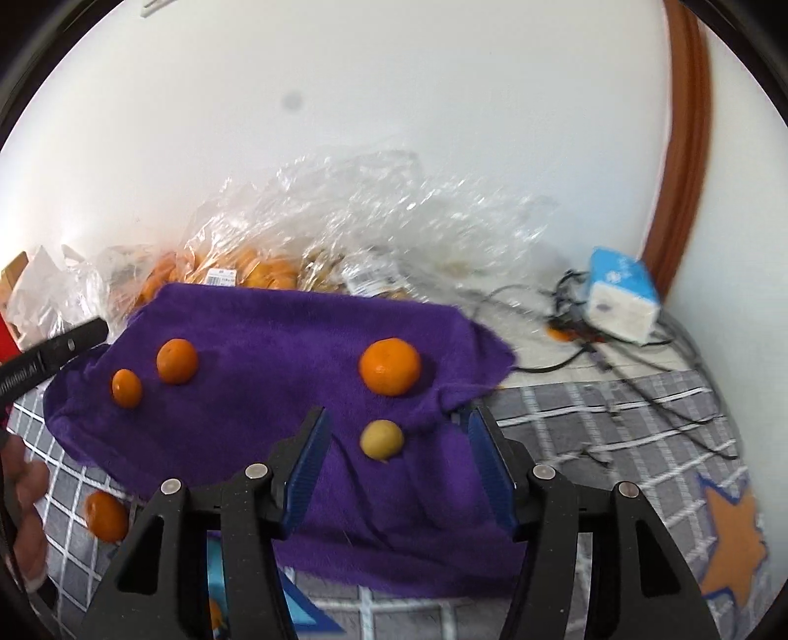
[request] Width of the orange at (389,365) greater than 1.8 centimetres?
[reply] Yes
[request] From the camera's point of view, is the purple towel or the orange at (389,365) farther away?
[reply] The orange
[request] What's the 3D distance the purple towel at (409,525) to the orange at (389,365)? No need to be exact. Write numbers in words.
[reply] Ten centimetres
